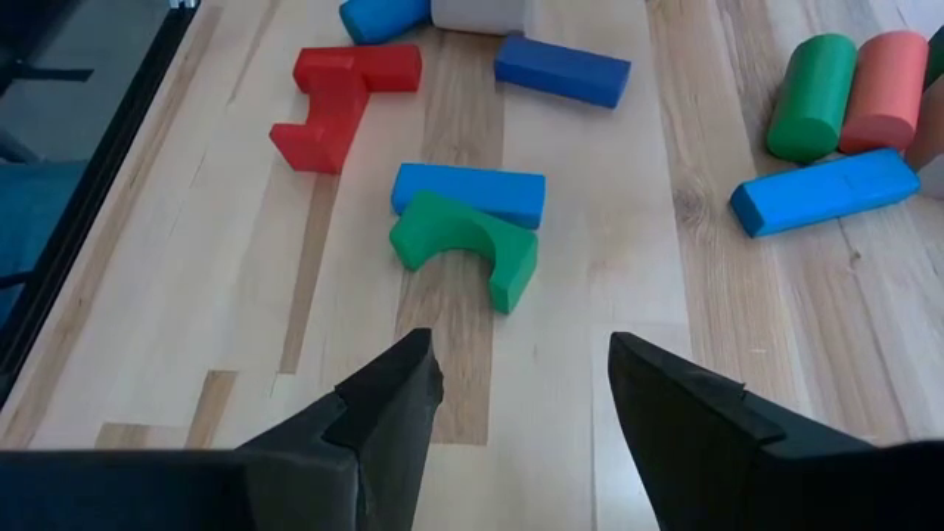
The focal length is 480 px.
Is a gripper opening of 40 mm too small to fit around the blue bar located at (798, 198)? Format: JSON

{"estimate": false}

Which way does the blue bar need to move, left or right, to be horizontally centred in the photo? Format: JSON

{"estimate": "left"}

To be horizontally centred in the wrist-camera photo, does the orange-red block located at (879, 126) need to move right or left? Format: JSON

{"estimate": "left"}

